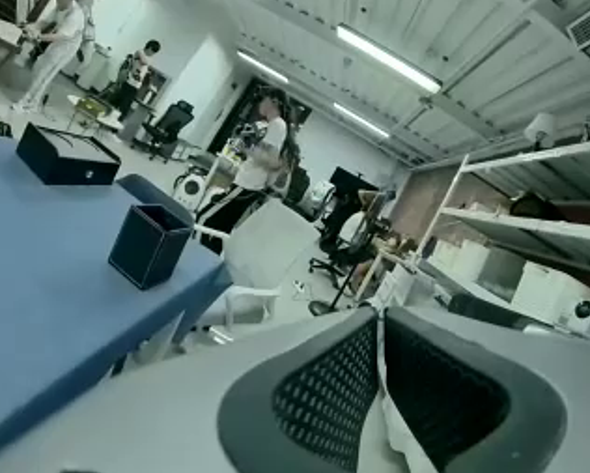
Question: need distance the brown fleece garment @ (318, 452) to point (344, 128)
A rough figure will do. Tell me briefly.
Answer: The camera can't see the brown fleece garment from here.

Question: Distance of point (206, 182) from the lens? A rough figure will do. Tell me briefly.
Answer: Depth: 11 feet.

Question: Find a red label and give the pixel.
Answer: I don't see the red label anywhere in the frame.

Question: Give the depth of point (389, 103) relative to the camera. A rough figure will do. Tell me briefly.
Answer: Depth: 14 feet.

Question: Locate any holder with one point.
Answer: (152, 245)

